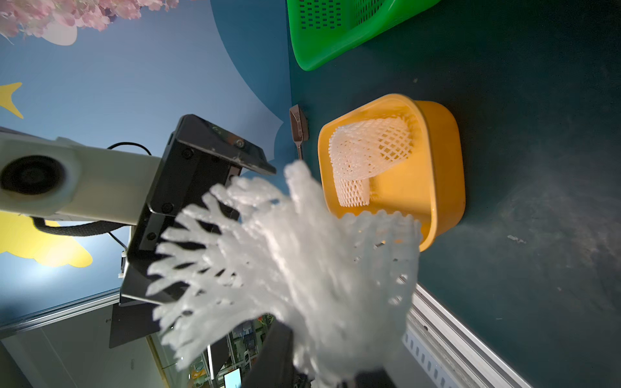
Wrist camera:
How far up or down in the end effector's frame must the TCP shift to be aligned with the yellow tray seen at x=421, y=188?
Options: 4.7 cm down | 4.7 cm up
4.7 cm down
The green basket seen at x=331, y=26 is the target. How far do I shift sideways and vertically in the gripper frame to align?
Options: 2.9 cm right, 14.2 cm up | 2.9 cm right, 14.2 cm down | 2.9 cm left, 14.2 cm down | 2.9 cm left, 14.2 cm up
2.9 cm right, 14.2 cm up
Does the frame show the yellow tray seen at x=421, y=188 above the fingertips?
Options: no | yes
yes
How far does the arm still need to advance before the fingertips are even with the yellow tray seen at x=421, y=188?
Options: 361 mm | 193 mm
193 mm
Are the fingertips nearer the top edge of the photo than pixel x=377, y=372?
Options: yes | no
yes
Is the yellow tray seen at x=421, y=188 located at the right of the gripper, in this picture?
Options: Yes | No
Yes
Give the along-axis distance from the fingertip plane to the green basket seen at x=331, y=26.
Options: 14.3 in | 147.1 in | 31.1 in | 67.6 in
14.3 in
